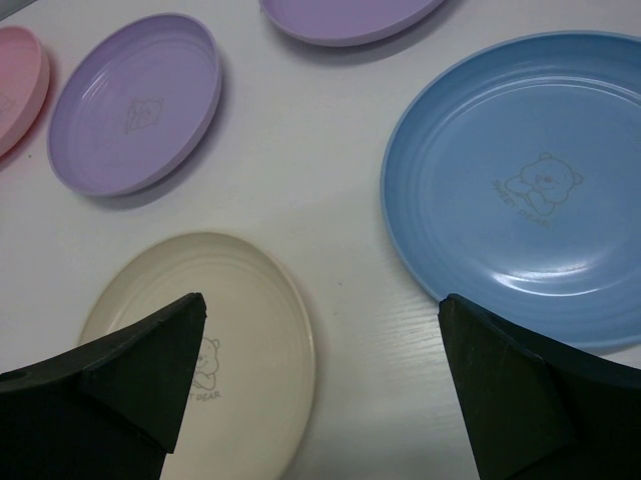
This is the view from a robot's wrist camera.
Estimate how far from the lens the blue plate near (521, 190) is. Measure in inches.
about 9.8 in
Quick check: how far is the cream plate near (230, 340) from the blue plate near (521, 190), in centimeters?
about 22.0 cm
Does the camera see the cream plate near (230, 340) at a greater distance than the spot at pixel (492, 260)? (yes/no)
yes
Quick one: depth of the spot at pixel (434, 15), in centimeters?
about 31.6 cm
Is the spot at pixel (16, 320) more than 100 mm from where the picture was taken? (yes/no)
yes
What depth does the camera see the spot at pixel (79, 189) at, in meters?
about 0.354 m
